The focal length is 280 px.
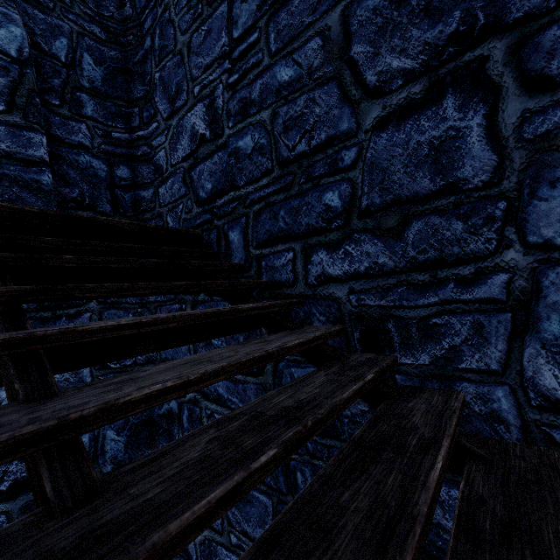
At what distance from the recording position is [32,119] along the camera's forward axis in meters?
3.16

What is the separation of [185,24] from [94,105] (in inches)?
65.7

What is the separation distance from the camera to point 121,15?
4250 millimetres

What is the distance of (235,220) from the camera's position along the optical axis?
2953 millimetres

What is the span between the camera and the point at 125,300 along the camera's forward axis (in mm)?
3928

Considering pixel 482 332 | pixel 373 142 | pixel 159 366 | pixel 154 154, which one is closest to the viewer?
pixel 159 366

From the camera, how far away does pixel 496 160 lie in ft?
5.24

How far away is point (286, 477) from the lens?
2.59 meters

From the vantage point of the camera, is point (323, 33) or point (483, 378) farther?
point (323, 33)

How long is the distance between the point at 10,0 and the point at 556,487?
6206mm

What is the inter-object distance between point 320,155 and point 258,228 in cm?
88

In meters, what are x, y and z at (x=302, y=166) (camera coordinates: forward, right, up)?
(2.42, 0.19, 0.98)

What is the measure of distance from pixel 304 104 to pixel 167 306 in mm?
2932

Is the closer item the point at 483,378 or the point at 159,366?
the point at 159,366

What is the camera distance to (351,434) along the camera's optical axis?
7.16ft

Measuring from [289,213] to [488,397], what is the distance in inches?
76.1

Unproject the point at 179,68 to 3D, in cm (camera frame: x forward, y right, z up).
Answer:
(355, -127, 268)

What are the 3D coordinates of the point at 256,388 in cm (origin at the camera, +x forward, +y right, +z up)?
(280, -23, -108)

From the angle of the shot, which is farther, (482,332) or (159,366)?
(482,332)

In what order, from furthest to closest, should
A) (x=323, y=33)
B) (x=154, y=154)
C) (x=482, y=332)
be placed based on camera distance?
(x=154, y=154) → (x=323, y=33) → (x=482, y=332)

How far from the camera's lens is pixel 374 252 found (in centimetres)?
204

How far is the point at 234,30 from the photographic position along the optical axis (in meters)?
2.91

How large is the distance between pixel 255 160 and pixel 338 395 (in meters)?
2.35
